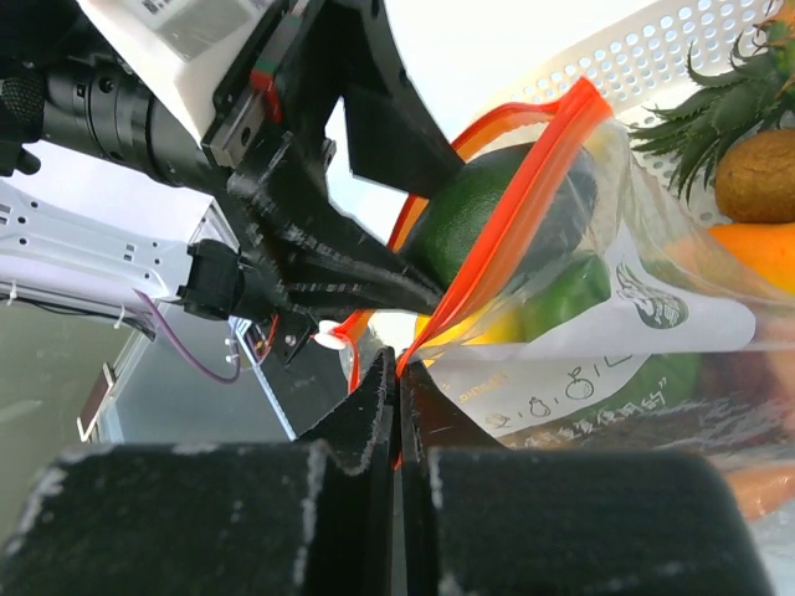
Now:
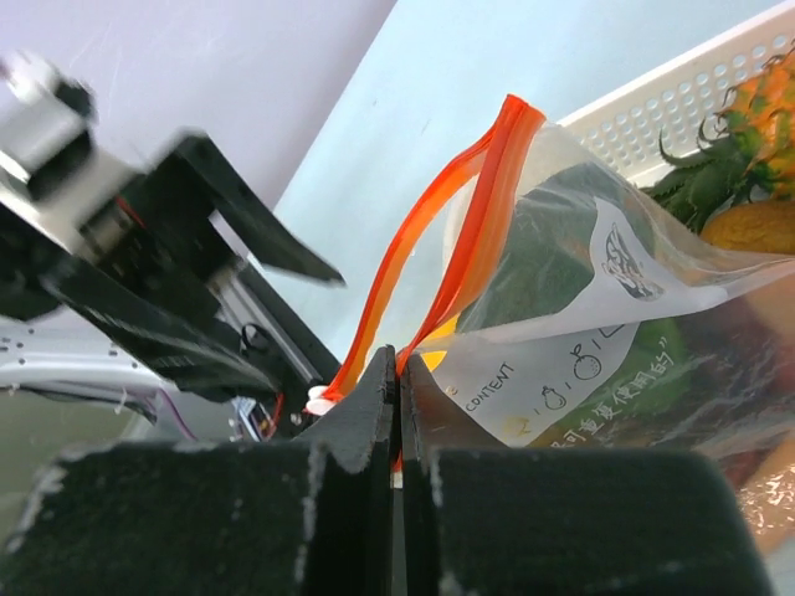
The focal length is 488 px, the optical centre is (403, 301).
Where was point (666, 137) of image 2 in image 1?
[696, 54]
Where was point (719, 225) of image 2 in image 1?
[742, 152]
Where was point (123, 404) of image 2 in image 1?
[122, 320]
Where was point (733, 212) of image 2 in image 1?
[758, 139]
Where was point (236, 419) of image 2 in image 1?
[232, 338]
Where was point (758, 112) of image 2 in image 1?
out of view
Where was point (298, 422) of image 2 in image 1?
[293, 343]
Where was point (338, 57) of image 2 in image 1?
out of view
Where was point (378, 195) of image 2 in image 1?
hidden
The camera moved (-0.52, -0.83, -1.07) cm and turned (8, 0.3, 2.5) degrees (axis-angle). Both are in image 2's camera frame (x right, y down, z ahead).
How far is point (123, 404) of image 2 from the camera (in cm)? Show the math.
Same point in image 1: (122, 320)
Lens distortion: small
With the camera's turn undone = (122, 320) rotated by (-8, -0.3, -2.5) degrees = (116, 402)
Shift in x = 116 - 123 = -7 px, too small to triangulate
Depth by eye ≈ 88.7 cm
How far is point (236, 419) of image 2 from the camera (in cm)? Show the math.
Same point in image 1: (232, 338)
Lens distortion: small
With the camera's turn undone = (232, 338) rotated by (-8, -0.3, -2.5) degrees = (229, 416)
Shift in x = 229 - 236 = -7 px, too small to triangulate
Depth by eye ≈ 71.1 cm
